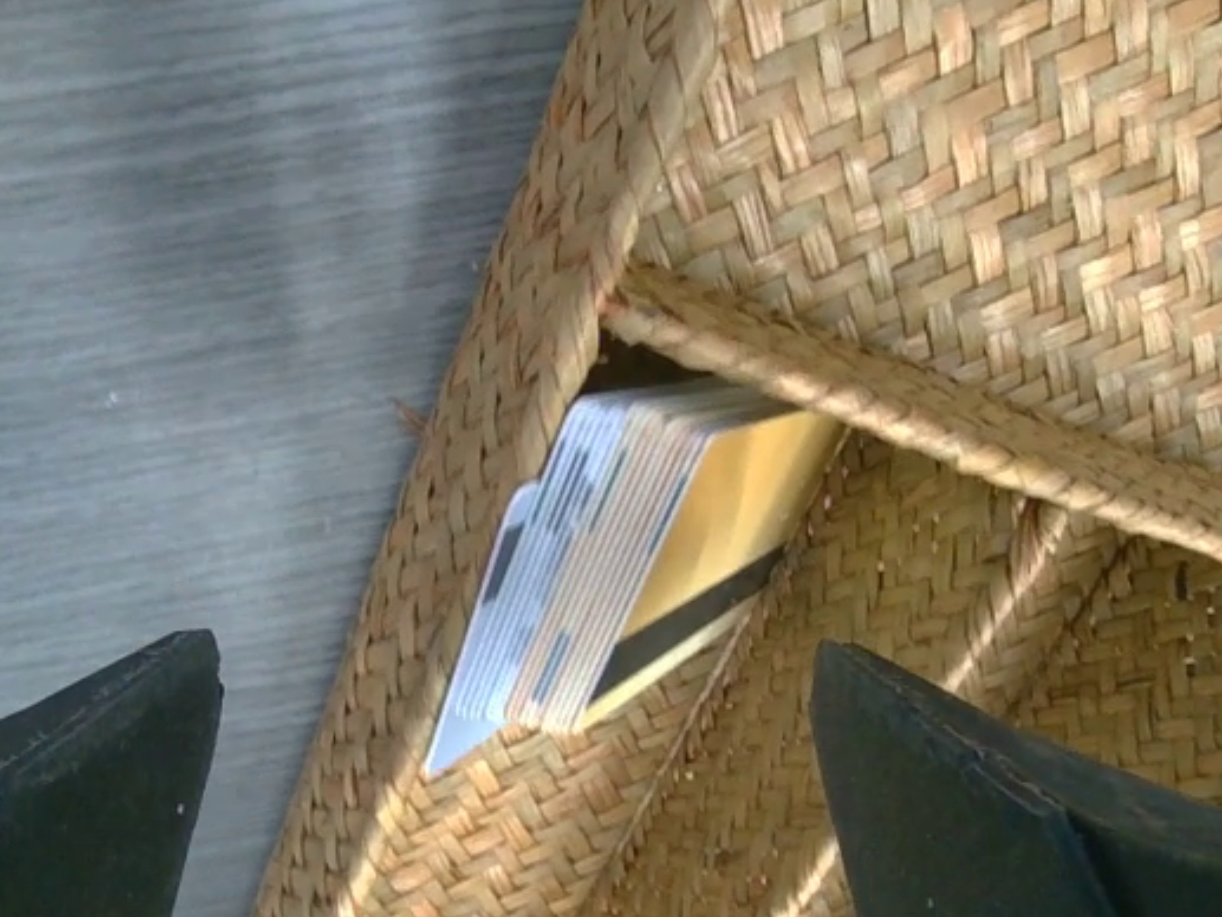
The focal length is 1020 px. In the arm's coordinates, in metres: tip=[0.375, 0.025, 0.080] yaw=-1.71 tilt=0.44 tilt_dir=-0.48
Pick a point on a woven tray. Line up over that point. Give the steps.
Woven tray: at (1076, 209)
Going straight down, the gripper lands at: (503, 635)
Error right in the picture ≈ 0.122 m
Error up in the picture ≈ 0.050 m
Picture right, in the arm's axes = (cos(yaw), sin(yaw)) = (cos(-1.71), sin(-1.71)) = (-0.139, -0.990)
Picture up, in the arm's axes = (-sin(yaw), cos(yaw)) = (0.990, -0.139)
Move = error right · picture right + error up · picture up = 0.122 · (-0.139, -0.990) + 0.050 · (0.990, -0.139) = (0.033, -0.128) m
Goal = tip + move = (0.375, 0.025) + (0.033, -0.128) = (0.408, -0.103) m
Distance to move = √(0.033² + (-0.128)²) = 0.132 m
Lined up already (within 0.02 m)? 0.132 ≥ 0.02, so no
